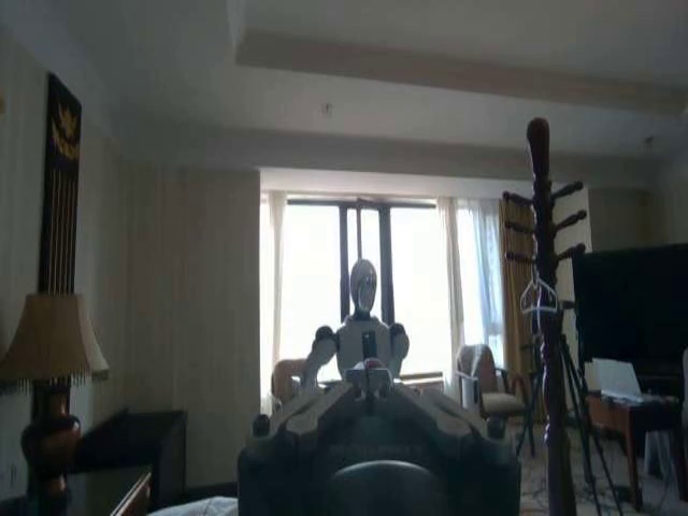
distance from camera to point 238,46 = 2360 millimetres
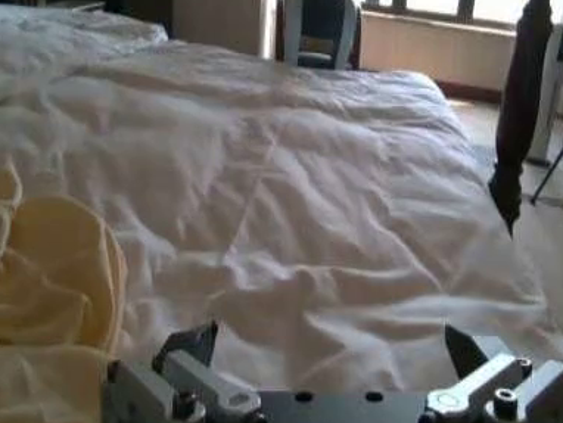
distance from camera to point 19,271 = 493 millimetres
